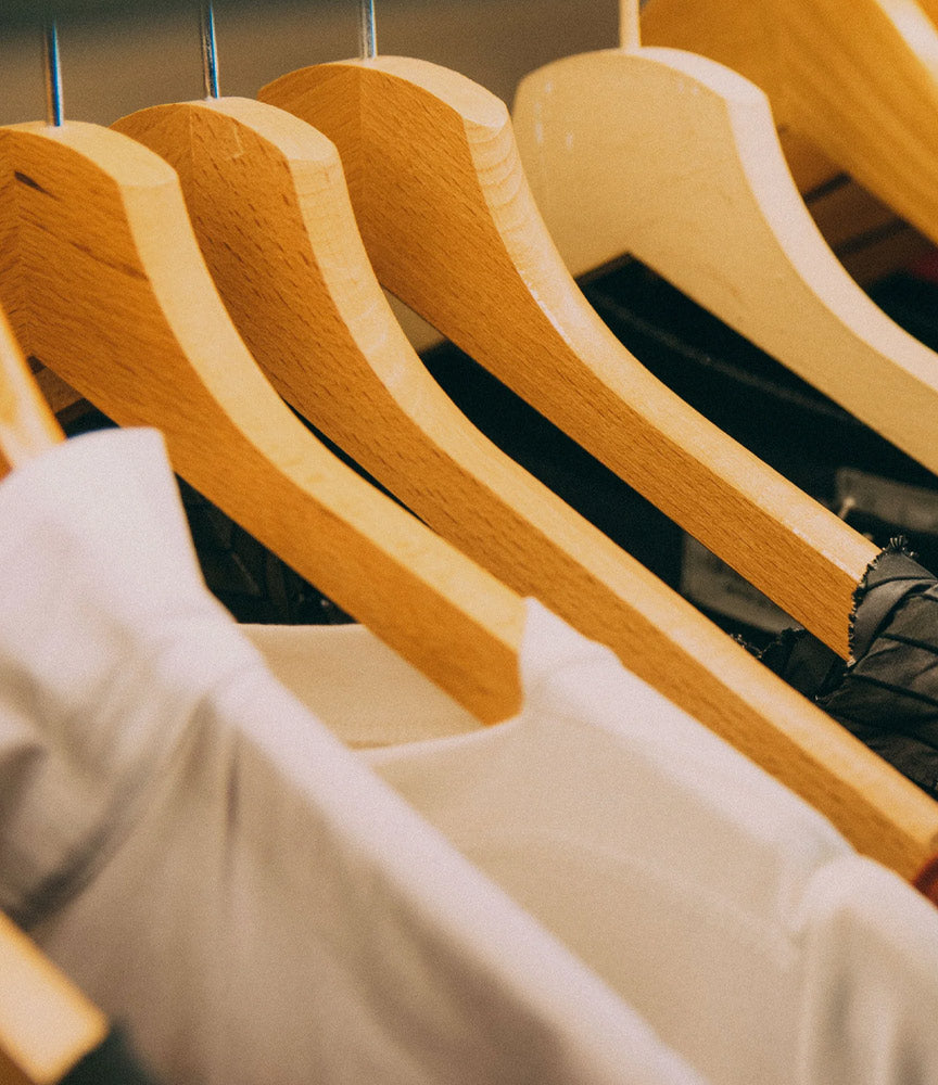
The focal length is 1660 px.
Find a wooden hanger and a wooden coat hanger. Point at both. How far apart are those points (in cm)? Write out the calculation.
Wooden hanger: at (416, 424), depth ≈ 34.9 cm
Wooden coat hanger: at (546, 321), depth ≈ 37.8 cm
Offset in the image plane ≈ 3.8 cm
Depth offset = 37.8 - 34.9 = 2.9 cm
Distance = √(offset in the image plane² + depth offset²) = √(3.8² + 2.9²) = 4.8 cm
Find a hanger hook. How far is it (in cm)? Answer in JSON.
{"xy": [52, 74], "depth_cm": 34.3}
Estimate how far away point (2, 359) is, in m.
0.288
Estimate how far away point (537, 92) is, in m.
0.423
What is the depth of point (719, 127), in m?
0.394
